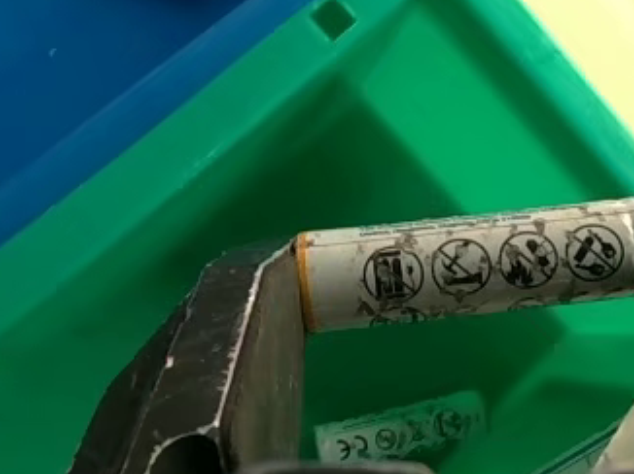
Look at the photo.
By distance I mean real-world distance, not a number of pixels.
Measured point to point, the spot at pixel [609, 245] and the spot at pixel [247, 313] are 2 inches apart.
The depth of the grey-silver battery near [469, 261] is 4 inches.
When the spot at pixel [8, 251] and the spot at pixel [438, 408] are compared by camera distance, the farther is the spot at pixel [438, 408].
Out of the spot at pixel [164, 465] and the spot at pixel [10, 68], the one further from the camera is the spot at pixel [10, 68].
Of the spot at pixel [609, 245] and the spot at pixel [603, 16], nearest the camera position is the spot at pixel [609, 245].
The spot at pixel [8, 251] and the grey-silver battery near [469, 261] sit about 3 inches from each other.
